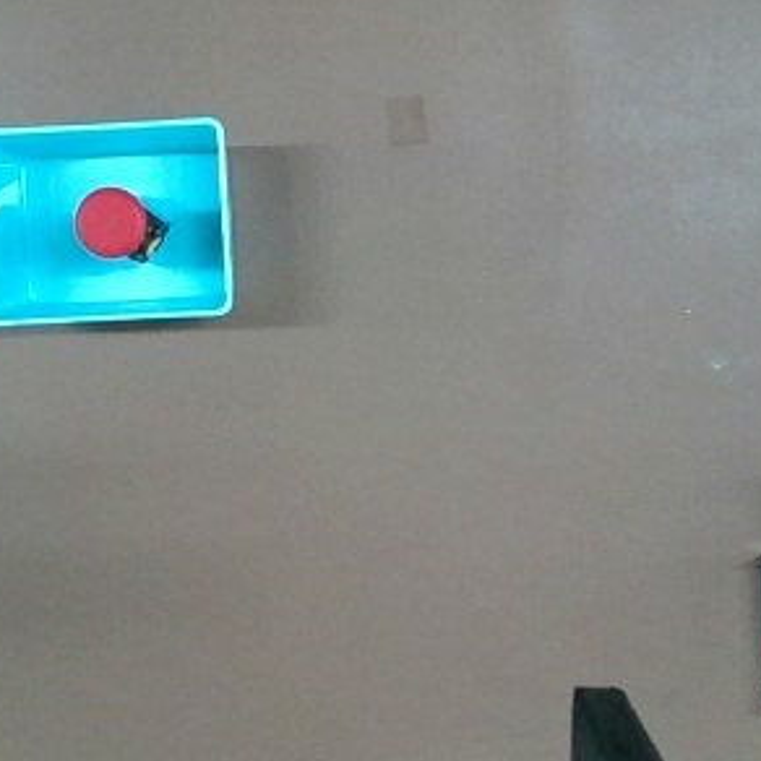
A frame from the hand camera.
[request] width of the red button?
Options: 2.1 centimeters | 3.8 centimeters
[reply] 3.8 centimeters
